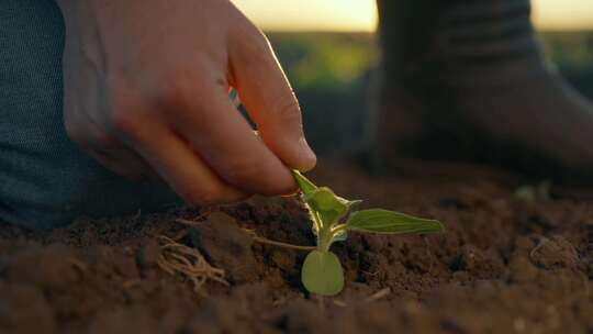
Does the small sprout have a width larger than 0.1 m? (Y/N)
N
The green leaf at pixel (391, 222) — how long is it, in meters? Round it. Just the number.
0.04
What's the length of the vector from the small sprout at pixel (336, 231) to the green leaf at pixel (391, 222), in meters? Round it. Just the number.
0.02
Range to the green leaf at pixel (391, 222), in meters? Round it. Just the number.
0.42
